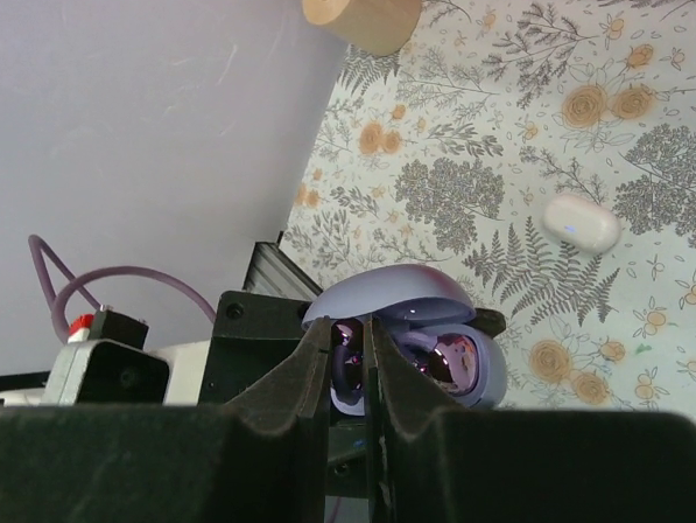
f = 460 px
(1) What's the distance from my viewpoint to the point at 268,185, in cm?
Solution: Around 77.2 cm
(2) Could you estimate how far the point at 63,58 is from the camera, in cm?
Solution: Around 53.2 cm
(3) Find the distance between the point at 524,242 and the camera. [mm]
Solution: Around 453 mm
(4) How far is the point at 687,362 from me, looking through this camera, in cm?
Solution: Around 34.7 cm
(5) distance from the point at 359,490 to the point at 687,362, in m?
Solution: Around 0.300 m
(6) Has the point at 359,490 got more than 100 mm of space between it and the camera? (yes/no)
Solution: Yes
